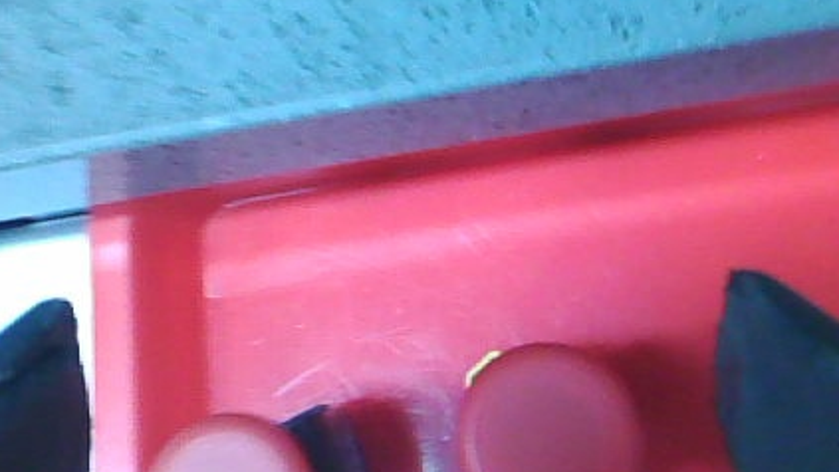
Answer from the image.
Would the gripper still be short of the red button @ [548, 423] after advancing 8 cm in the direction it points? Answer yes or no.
No.

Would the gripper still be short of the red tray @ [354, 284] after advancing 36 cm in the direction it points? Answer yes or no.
No.

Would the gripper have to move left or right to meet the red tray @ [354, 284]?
Left.

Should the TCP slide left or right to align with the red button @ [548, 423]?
Right.

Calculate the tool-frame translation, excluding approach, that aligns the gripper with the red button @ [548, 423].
2.7 cm to the right, 5.7 cm down.

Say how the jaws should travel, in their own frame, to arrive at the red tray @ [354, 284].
1.5 cm to the left, 8.1 cm down, 14.8 cm forward.

